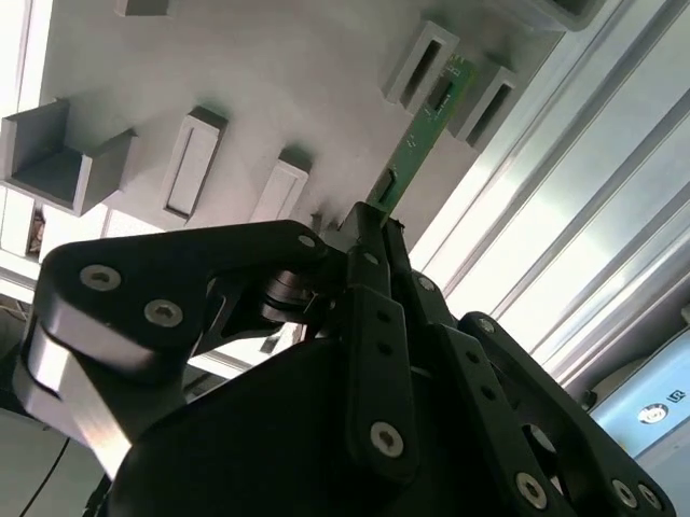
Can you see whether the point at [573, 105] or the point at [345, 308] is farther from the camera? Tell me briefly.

Farther: the point at [573, 105]

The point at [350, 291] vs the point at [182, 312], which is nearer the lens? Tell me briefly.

Looks like the point at [182, 312].

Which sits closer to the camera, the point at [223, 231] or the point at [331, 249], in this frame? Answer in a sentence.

The closer one is the point at [223, 231].

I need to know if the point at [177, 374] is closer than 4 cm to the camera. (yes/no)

No.

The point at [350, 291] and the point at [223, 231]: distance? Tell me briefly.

Approximately 3 cm.

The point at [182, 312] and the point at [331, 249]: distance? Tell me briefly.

Best guess: 6 cm.

